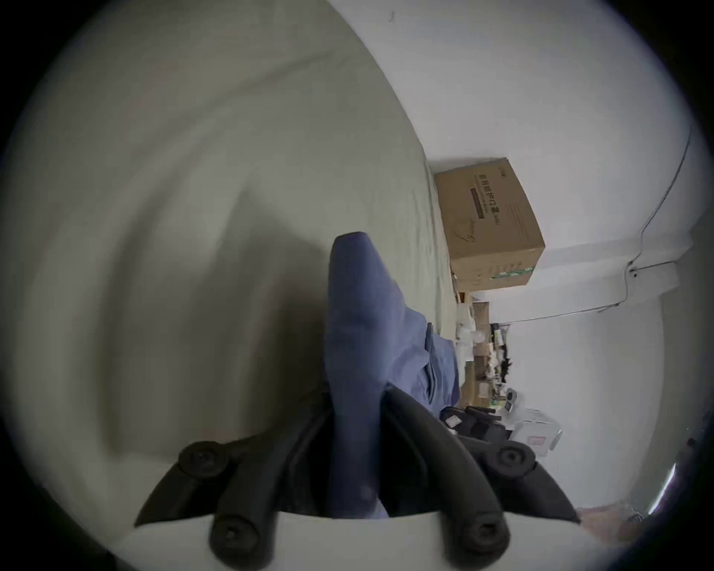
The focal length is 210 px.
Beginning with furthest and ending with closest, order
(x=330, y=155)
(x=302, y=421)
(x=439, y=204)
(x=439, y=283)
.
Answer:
(x=439, y=204)
(x=439, y=283)
(x=330, y=155)
(x=302, y=421)

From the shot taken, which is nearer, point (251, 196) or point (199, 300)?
point (199, 300)

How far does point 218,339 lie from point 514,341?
3219 mm

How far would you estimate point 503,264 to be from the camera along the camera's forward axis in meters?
0.898

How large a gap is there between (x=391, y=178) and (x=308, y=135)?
0.221m

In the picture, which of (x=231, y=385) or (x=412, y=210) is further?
(x=412, y=210)

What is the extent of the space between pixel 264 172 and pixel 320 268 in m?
0.078

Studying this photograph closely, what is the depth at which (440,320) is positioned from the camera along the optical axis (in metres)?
0.559

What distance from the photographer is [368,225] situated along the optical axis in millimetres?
234

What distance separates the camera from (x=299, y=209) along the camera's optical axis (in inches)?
5.48

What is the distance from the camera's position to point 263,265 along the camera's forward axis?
11.1cm

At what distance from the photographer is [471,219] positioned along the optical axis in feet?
3.048

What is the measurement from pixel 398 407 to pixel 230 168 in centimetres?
14.5

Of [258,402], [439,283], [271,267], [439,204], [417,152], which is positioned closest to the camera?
[258,402]

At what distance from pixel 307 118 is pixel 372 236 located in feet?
0.476

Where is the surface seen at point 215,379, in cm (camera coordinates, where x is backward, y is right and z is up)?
(-7.7, -6.5, -4.3)

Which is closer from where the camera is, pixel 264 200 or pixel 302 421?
pixel 302 421

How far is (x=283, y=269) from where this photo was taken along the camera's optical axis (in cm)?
12.4

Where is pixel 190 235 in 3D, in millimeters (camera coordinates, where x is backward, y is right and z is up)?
(-75, -76, 23)

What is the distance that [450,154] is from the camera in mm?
967

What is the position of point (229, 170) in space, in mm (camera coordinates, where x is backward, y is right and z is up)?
(-92, -71, 64)

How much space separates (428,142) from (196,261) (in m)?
1.221

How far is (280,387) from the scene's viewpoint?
0.356 feet
